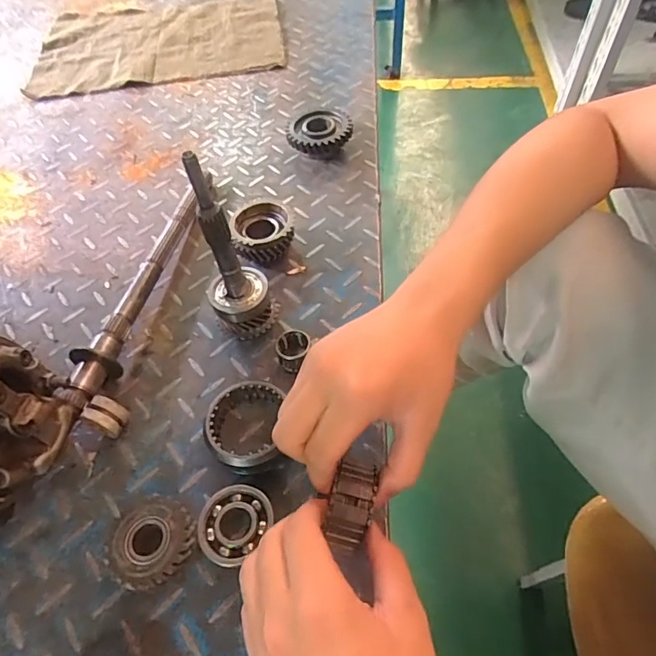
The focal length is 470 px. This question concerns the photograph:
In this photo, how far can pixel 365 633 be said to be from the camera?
19.4cm

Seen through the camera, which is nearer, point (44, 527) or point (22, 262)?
point (44, 527)

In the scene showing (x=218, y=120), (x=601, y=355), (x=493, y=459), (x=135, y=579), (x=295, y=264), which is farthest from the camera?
(x=493, y=459)

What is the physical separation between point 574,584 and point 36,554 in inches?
20.82

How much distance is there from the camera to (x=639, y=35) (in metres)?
1.630

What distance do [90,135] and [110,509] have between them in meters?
0.524

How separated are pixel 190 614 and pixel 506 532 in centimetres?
83.6

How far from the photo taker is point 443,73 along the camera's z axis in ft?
6.686

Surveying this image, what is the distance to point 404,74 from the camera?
74.96 inches

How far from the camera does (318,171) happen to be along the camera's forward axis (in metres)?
0.570

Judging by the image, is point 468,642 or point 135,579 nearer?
point 135,579

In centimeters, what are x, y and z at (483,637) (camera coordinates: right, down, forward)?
(28.7, 57.1, 86.4)

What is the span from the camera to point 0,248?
52.6cm

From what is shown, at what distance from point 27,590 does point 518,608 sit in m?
0.864

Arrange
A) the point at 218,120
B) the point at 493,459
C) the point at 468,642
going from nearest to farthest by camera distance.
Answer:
the point at 218,120 < the point at 468,642 < the point at 493,459

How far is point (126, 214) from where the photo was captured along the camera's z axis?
54.6 centimetres

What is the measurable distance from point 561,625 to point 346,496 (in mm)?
837

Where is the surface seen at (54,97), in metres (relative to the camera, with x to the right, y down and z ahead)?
(-0.405, -0.342, 0.703)

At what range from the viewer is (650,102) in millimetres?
364

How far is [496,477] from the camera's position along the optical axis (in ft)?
3.328

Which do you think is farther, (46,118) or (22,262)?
(46,118)

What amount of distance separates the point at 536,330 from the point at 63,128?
2.171ft

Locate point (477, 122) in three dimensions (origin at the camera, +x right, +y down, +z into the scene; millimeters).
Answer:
(542, -745, 1728)
